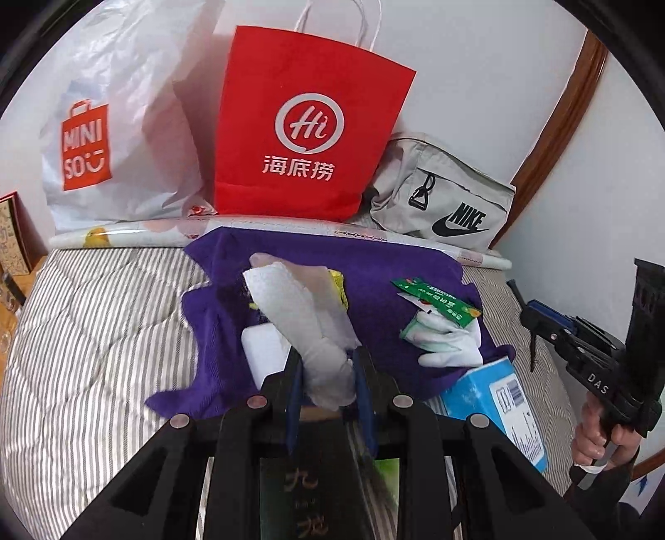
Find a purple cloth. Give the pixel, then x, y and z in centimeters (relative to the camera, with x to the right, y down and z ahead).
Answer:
(373,265), at (6.4, -3.4, 35.1)

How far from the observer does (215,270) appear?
23.5 centimetres

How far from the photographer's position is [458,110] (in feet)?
1.207

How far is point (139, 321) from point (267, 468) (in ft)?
0.646

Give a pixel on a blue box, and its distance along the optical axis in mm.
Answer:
(503, 408), 195 mm

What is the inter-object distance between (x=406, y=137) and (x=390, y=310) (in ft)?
0.881

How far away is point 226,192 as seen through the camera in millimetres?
327

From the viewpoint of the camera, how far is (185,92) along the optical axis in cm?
21.1

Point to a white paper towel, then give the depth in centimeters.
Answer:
(308, 323), 12.3 centimeters

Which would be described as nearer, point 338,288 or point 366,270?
point 338,288

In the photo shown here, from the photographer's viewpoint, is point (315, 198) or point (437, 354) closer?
point (437, 354)

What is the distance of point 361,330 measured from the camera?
0.281 metres

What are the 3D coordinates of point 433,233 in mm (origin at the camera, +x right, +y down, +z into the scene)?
(184, -99, 415)

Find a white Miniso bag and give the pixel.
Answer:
[108, 137]

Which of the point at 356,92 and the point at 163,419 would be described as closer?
the point at 163,419

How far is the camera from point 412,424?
0.207 ft

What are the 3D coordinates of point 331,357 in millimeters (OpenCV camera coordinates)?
(2, 31, 115)

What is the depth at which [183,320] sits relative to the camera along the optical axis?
231mm

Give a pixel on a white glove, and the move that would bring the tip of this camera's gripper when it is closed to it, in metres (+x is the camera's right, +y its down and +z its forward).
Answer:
(448, 340), offset (0.134, 0.021, 0.127)

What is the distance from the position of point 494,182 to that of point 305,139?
383 mm

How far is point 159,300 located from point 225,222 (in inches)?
4.78

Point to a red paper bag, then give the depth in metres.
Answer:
(303, 137), 0.282 metres

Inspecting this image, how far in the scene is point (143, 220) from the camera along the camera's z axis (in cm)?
25.2
